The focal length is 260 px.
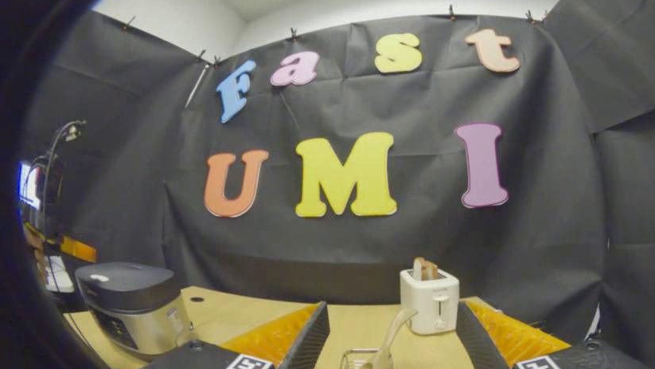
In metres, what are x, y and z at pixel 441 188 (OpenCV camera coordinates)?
(0.344, 0.008, 0.743)

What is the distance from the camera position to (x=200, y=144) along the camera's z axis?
4.151 feet

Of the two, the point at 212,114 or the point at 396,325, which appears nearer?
the point at 396,325

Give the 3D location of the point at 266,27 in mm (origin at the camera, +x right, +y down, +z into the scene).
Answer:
(-554, -1346, 1626)

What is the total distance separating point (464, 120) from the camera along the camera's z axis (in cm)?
76.3

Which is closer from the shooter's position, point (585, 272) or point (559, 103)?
point (585, 272)

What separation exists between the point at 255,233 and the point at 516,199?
36.71 inches

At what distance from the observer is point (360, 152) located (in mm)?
888

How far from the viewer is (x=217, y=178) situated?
3.710ft

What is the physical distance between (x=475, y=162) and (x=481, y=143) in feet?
0.255

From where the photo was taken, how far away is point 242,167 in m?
1.106

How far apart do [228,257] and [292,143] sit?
579 millimetres

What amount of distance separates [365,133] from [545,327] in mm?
982

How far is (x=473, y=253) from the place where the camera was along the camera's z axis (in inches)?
27.25

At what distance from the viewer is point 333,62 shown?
3.525 feet

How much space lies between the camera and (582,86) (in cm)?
53.4

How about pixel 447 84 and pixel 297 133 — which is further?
pixel 297 133

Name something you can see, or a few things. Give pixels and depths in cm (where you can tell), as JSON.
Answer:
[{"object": "rice cooker", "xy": [132, 306]}, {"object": "toaster", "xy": [429, 300], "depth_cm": 49.7}]
